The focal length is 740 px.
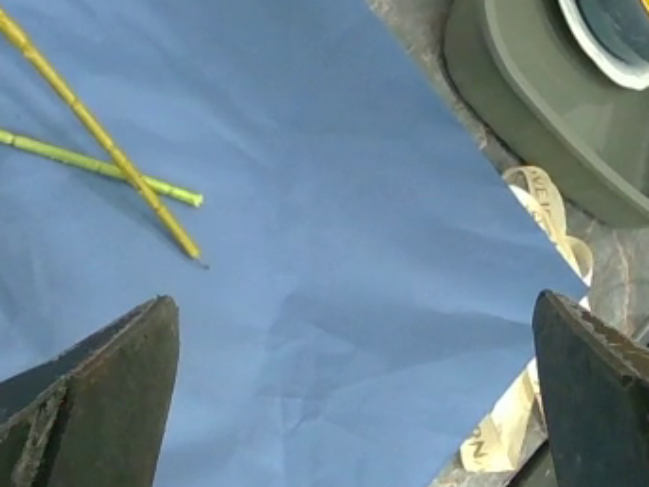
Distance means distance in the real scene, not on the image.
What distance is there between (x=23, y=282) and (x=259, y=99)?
6.14 inches

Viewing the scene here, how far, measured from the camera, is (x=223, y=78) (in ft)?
1.280

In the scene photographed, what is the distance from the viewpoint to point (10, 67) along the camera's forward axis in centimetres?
33.0

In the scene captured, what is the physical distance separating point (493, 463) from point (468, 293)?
9.6 cm

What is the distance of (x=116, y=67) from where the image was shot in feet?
1.174

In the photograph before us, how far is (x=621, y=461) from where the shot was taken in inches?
3.83

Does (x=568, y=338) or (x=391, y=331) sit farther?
(x=391, y=331)

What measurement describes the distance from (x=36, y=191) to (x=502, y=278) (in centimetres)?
25.8

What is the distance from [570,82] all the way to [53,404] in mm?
536

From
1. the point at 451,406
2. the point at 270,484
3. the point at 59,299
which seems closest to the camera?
the point at 59,299

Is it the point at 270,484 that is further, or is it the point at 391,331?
the point at 391,331

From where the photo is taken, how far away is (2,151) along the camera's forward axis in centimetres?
32.1

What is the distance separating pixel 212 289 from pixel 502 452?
0.191 m

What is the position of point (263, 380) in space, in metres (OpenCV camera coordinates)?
(-0.029, 0.066, 0.364)

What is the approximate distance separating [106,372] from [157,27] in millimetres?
300

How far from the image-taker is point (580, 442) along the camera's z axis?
4.55 inches

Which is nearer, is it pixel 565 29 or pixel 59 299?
pixel 59 299

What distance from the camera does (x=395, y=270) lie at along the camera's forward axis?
1.367 feet

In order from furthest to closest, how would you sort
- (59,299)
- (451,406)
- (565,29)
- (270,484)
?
(565,29), (451,406), (270,484), (59,299)

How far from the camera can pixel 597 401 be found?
0.107 meters

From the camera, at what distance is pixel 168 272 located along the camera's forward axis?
35.1 centimetres

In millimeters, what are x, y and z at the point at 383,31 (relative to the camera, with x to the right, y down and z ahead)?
(37, -131, 451)

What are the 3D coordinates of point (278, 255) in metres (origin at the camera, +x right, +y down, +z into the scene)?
(-0.023, 0.006, 0.384)
